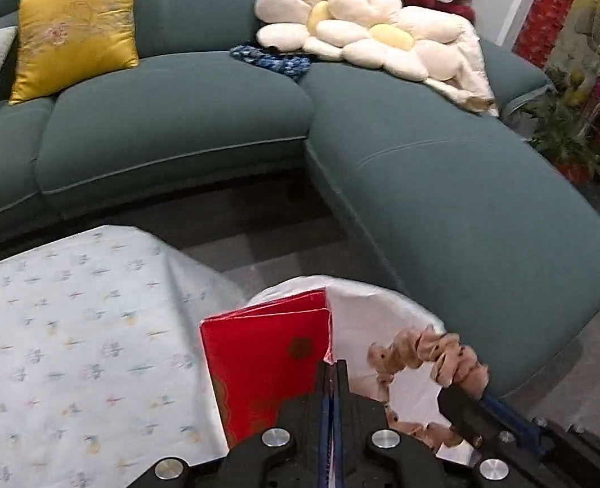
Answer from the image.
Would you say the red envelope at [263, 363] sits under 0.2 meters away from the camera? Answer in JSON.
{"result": true}
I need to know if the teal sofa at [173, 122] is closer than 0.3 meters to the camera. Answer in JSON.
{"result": false}
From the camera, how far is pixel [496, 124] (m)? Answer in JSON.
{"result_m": 0.929}
